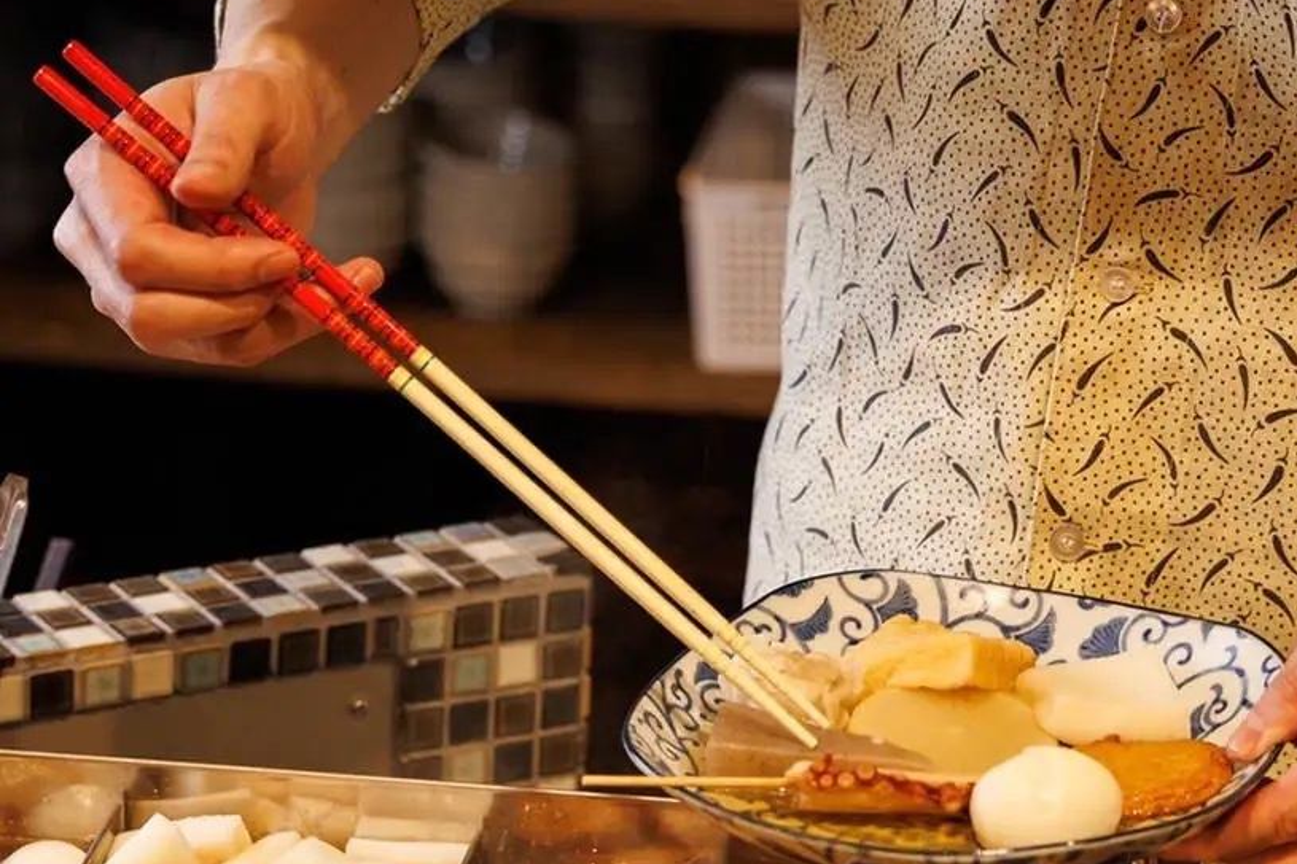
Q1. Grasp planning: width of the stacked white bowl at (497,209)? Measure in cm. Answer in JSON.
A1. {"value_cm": 12.3}

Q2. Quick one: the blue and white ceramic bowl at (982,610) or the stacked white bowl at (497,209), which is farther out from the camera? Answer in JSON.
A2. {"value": "stacked white bowl"}

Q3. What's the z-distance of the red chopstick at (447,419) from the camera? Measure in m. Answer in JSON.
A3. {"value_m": 1.135}

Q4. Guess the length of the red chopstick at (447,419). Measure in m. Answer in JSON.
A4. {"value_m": 0.301}

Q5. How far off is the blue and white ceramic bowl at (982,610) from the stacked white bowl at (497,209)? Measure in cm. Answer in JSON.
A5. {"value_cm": 110.6}

